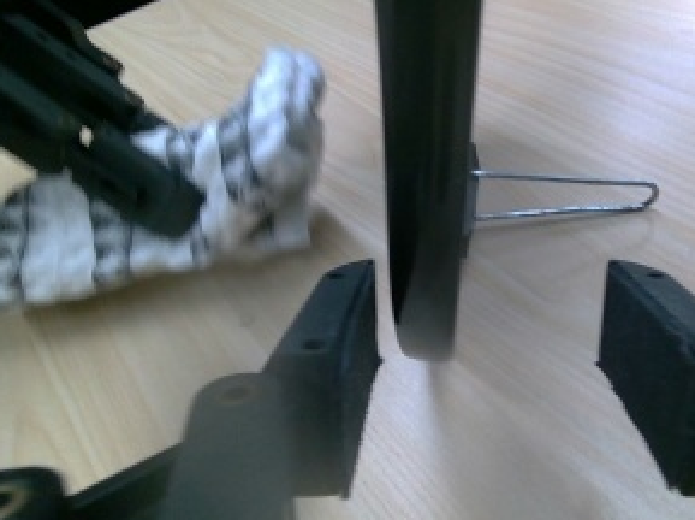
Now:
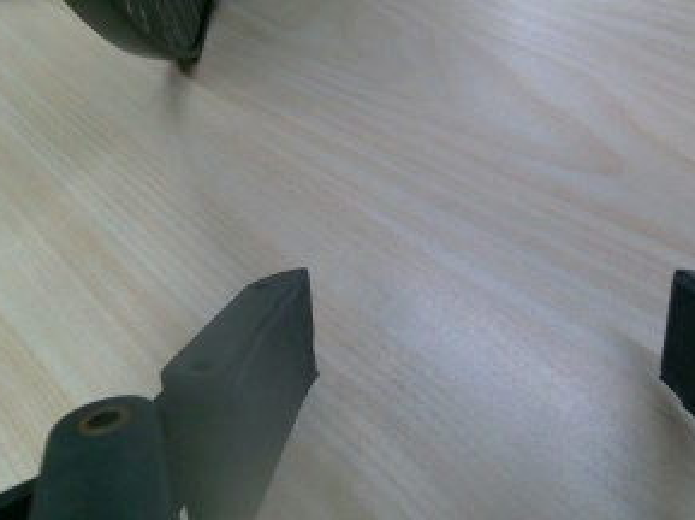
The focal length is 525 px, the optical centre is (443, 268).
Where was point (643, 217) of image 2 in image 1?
out of view
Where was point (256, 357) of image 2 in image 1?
on the gripper
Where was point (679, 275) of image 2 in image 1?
on the gripper
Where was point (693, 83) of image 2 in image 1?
out of view
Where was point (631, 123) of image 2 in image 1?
out of view
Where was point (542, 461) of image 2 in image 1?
out of view
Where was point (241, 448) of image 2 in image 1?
on the gripper
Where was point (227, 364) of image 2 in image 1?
on the gripper
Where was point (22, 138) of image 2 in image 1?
hidden
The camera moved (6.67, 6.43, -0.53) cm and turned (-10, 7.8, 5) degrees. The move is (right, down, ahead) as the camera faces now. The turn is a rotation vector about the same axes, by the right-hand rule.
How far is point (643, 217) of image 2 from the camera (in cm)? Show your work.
Same point in image 1: out of view, so can't triangulate
Depth ≈ 13.4 cm
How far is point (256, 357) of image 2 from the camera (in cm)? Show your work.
Same point in image 1: it moves with the camera, so can't triangulate
Depth ≈ 7.3 cm
